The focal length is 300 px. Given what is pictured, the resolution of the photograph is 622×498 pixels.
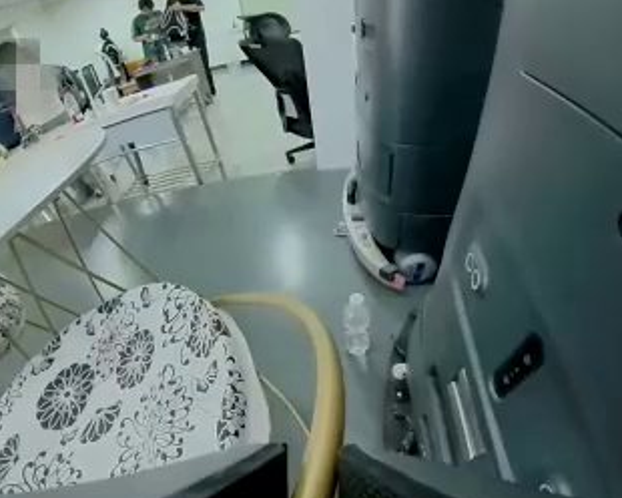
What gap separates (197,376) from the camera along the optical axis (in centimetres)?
30.3

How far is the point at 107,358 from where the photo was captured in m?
0.37

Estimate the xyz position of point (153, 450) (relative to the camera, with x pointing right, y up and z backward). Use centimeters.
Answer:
(-15.9, -19.4, -24.1)

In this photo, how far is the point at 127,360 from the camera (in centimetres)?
36.5

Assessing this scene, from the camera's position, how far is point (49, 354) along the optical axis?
0.37 metres

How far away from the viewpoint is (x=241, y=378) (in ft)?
0.94

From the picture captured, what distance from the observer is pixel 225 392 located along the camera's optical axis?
0.27 m

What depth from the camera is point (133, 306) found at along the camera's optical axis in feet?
1.43

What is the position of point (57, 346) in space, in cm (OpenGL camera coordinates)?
(-40.4, -13.9, -38.4)

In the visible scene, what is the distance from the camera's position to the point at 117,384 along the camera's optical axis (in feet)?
1.10

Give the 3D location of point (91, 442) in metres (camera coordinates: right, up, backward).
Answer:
(-0.260, -0.215, -0.265)

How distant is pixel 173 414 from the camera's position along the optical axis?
27.2 cm
